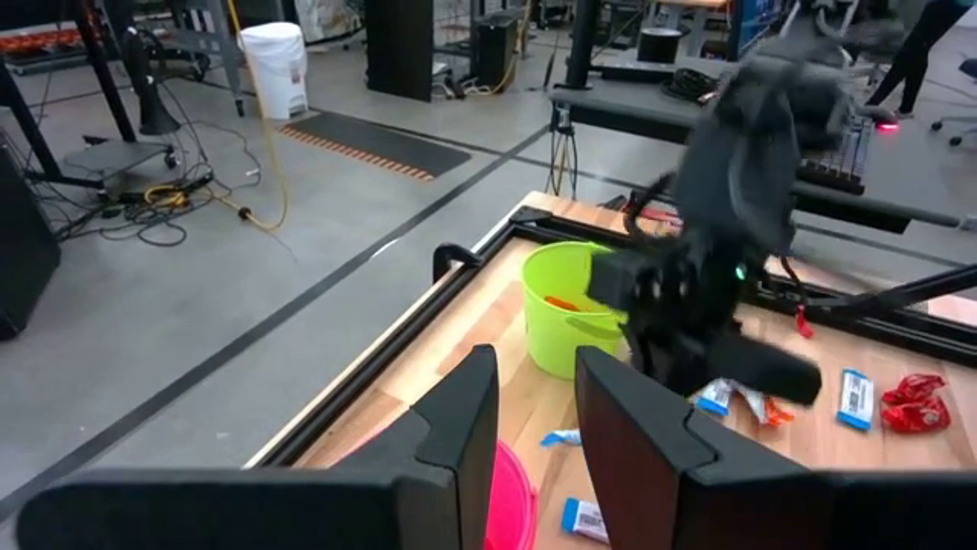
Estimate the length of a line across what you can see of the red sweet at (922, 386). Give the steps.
True span ≈ 7.3 cm
Edge pixels: (884, 393), (943, 383)
Span in the image = sqrt((943 - 884)^2 + (393 - 383)^2) = 60 px
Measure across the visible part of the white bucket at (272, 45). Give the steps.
True span ≈ 38.6 cm
Edge pixels: (254, 75), (306, 65)
Span in the image = sqrt((306 - 254)^2 + (75 - 65)^2) = 53 px
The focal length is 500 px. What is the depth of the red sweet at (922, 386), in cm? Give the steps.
Distance from the camera = focal length * true span / span in the image = 500 * 7.3 / 60 = 60.8 cm
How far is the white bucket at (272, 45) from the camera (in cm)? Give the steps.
Distance from the camera = focal length * true span / span in the image = 500 * 38.6 / 53 = 364.2 cm
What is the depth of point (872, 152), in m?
1.057
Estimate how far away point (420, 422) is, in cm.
7.0
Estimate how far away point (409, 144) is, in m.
3.526
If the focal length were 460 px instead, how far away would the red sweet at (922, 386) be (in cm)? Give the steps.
Distance from the camera = focal length * true span / span in the image = 460 * 7.3 / 60 = 56.0 cm
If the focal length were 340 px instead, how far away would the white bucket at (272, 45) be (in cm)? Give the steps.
Distance from the camera = focal length * true span / span in the image = 340 * 38.6 / 53 = 247.6 cm
